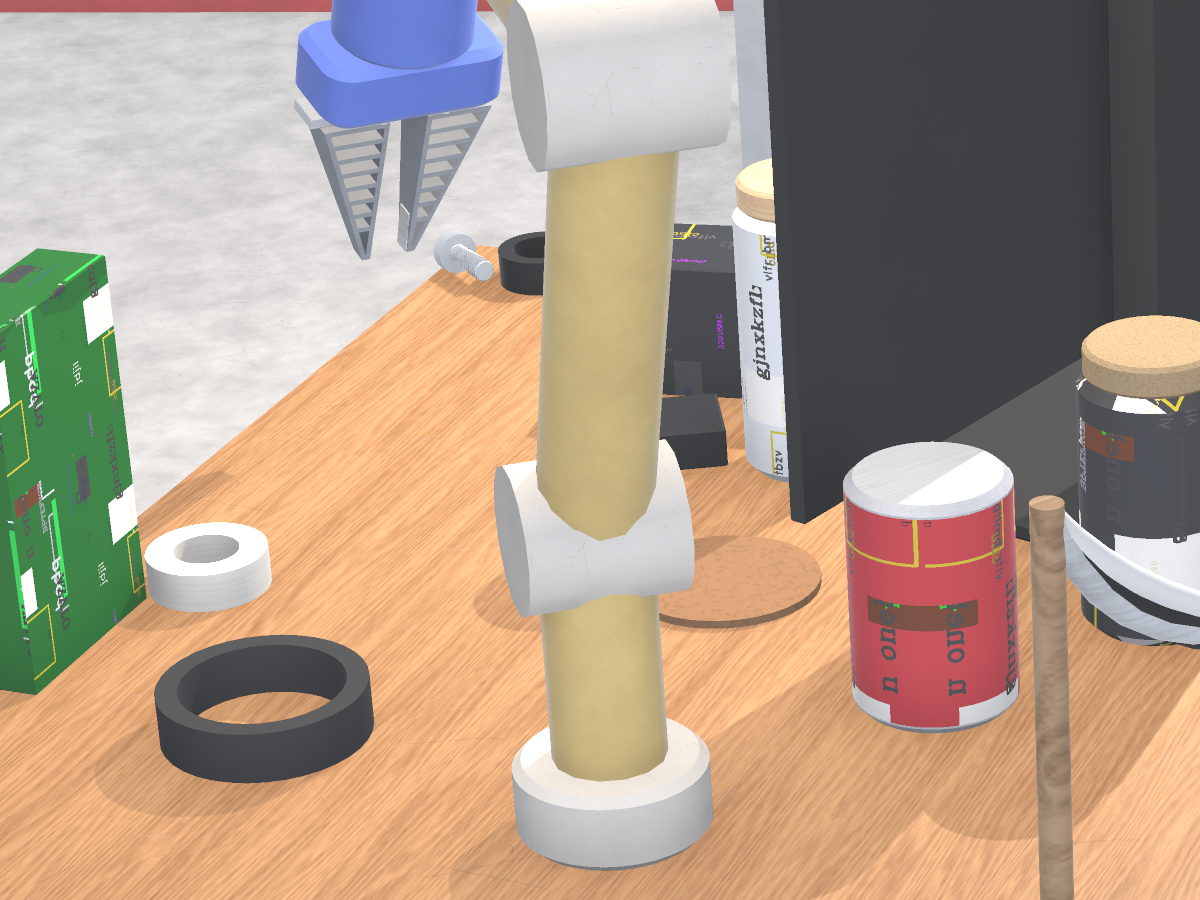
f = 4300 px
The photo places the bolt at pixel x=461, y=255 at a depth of 2.40 meters.
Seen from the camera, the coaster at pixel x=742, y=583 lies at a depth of 2.02 meters.
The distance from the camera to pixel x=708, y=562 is 2.04 meters.
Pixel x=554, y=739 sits 1.80 meters from the camera.
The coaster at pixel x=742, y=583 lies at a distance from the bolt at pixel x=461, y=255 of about 0.44 meters.
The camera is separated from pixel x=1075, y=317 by 2.05 meters.
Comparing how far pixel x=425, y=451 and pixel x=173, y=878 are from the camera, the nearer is pixel x=173, y=878.
